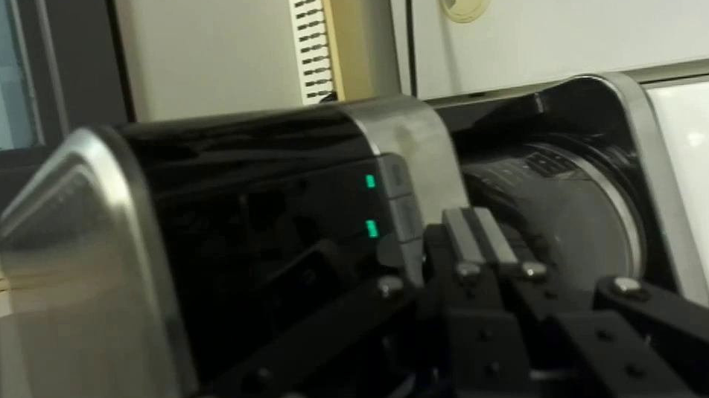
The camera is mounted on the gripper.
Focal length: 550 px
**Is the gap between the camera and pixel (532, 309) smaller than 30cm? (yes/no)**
yes

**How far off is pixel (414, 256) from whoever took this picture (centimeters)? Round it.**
The depth is 18cm.

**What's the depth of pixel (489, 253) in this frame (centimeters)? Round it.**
It's 14cm away.

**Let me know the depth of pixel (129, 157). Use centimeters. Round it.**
About 15cm from the camera.

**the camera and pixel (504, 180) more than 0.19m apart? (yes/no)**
yes

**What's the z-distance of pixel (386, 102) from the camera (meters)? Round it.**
About 0.22m.

